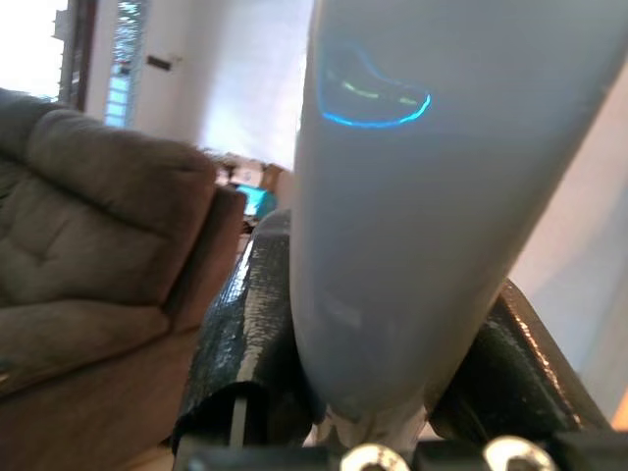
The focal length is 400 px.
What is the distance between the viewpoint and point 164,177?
834mm

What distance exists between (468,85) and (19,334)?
0.949 meters

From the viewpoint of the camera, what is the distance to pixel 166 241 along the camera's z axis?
84.3 centimetres

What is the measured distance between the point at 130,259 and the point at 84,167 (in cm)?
22.8

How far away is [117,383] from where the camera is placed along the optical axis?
82.8cm

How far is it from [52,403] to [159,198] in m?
0.449

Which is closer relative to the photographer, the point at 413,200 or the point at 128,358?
the point at 413,200

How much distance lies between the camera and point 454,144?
59mm

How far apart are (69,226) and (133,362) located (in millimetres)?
330

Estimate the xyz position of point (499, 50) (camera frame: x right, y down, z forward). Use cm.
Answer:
(2.5, -2.5, 5.5)

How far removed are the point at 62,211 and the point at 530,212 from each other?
1.036 metres

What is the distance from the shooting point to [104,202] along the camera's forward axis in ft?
2.789

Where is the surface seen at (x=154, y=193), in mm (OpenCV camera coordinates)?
(-334, -81, 829)

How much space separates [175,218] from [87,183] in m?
0.208

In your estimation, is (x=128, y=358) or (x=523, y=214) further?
(x=128, y=358)

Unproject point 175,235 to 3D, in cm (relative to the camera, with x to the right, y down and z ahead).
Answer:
(-29.7, 0.7, 84.7)

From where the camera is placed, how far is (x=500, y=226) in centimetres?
6.4

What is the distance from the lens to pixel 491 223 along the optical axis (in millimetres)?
63

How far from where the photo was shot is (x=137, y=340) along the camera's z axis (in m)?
0.835

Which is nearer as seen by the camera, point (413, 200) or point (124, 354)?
point (413, 200)

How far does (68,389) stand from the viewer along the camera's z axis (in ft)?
2.576
